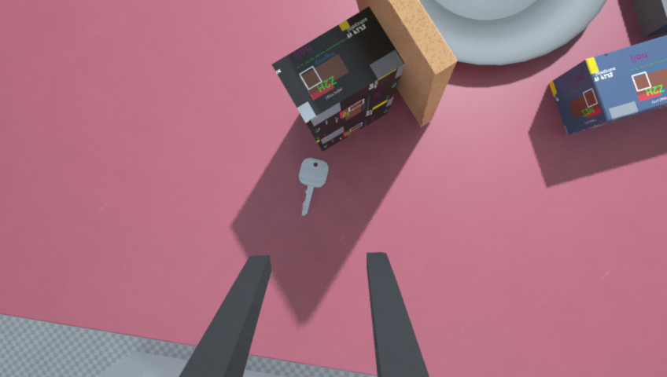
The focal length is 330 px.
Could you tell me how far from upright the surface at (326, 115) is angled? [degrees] 0
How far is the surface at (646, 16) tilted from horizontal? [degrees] 90
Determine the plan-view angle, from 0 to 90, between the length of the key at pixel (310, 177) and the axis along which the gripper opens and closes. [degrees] 74
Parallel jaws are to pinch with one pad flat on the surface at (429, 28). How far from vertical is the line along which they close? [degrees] 10
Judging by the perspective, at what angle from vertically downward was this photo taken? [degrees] 5
